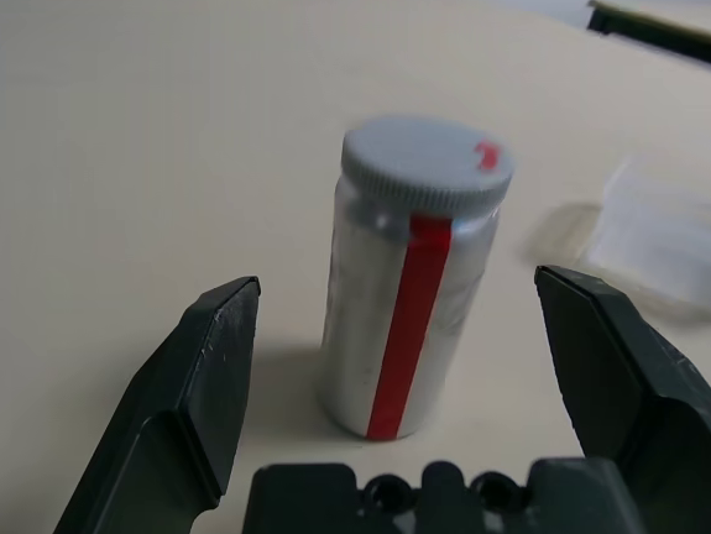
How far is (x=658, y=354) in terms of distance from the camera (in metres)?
0.085

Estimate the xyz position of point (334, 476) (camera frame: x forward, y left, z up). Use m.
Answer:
(0.061, 0.003, -0.026)

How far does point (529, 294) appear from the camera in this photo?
28.5 cm

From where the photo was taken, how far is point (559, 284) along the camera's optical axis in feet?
0.381

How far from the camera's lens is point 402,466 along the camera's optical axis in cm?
18.8

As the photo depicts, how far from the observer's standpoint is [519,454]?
198 millimetres

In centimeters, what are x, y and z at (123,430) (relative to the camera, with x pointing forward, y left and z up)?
(7.4, 3.5, -2.5)

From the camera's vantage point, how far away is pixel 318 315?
252 mm

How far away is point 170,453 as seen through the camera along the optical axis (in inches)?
3.20

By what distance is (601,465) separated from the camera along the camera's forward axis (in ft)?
0.199

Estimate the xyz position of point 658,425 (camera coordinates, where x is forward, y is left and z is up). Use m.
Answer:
(0.079, -0.050, -0.026)

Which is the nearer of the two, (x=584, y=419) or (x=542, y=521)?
(x=542, y=521)

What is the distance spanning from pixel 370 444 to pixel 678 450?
13.5cm

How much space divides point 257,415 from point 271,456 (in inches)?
0.77

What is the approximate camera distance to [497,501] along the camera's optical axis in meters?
0.061

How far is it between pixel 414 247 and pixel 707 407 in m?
0.070

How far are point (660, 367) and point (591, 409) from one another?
20mm

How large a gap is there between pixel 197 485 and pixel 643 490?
7.8 cm

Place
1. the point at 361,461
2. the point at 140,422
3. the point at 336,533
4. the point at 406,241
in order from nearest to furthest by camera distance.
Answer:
1. the point at 336,533
2. the point at 140,422
3. the point at 406,241
4. the point at 361,461

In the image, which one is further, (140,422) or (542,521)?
(140,422)

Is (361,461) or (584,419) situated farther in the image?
(361,461)

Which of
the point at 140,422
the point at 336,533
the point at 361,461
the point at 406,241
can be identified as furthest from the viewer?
the point at 361,461
